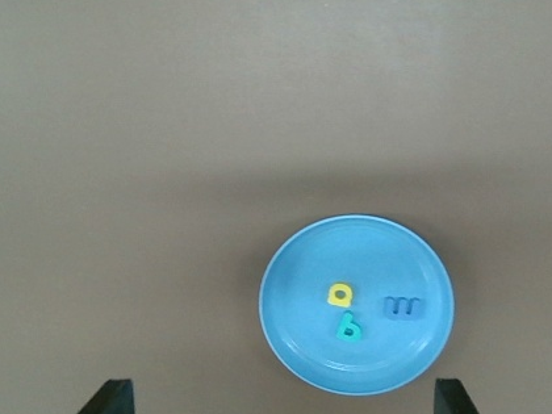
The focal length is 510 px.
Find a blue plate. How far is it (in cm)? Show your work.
Position in the image: (356, 302)
Edges: (260, 305), (454, 305)
Span in the image = 454 - 260 = 194 px
Physical span ~ 19.7 cm
Distance = focal length * physical span / span in the image = 510 * 19.7 / 194 = 51.8 cm
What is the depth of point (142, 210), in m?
0.537
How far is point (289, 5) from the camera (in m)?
0.487
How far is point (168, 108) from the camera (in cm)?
51.3
